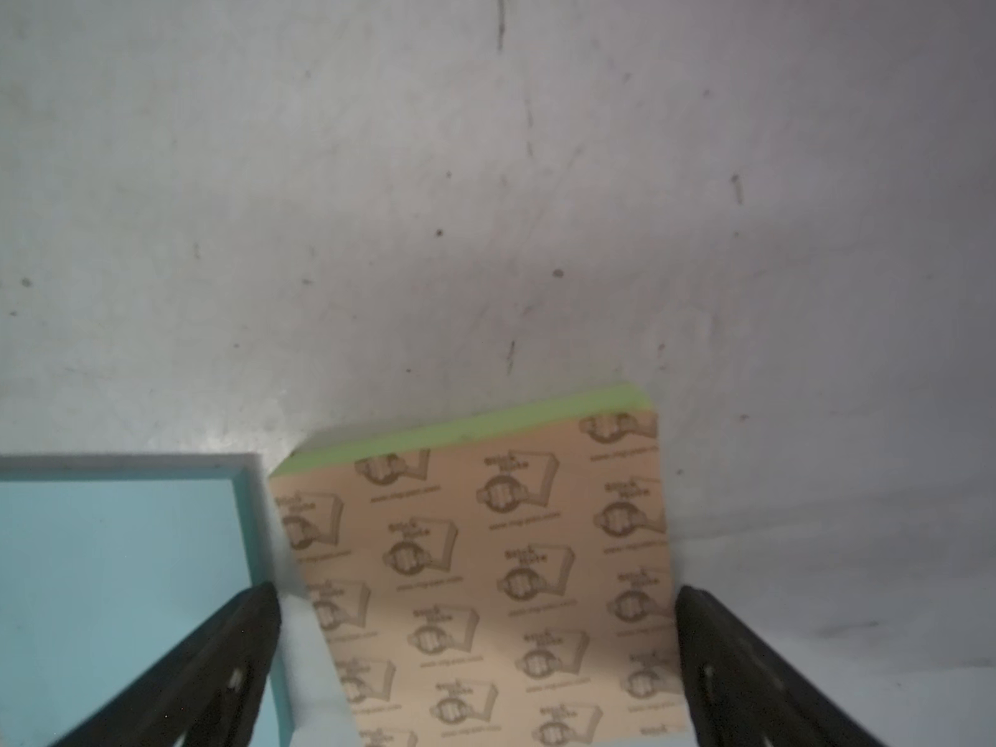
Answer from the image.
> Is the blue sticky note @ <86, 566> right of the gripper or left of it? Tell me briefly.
For alignment with the blue sticky note @ <86, 566>, the direction of travel is left.
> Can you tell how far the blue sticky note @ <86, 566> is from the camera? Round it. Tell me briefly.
The blue sticky note @ <86, 566> has a depth from the camera of 4 in.
